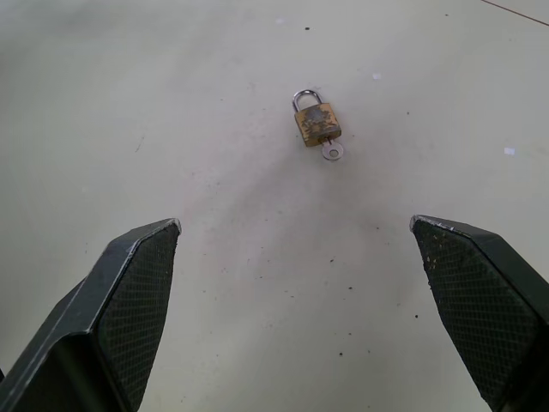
The camera sees the padlock at (317, 123) at a depth of 0.201 m.
The depth at the spot at (208, 390) is 0.144 m.
The depth of the spot at (533, 387) is 0.060 m.
Measured from the camera, the spot at (147, 372) is 0.072 m away.
